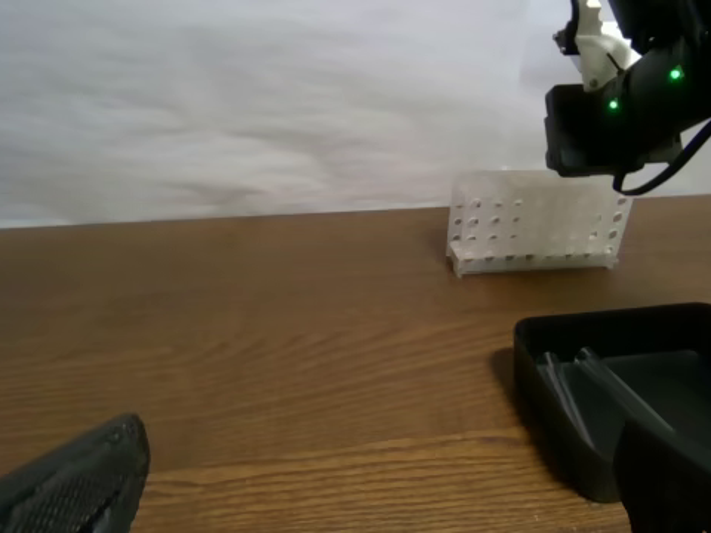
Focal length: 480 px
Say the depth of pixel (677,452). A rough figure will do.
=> roughly 8cm
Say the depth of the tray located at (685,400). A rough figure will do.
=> roughly 33cm
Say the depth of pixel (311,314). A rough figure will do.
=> roughly 44cm
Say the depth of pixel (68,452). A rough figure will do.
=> roughly 8cm
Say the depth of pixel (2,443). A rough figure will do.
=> roughly 32cm
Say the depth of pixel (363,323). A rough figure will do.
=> roughly 42cm
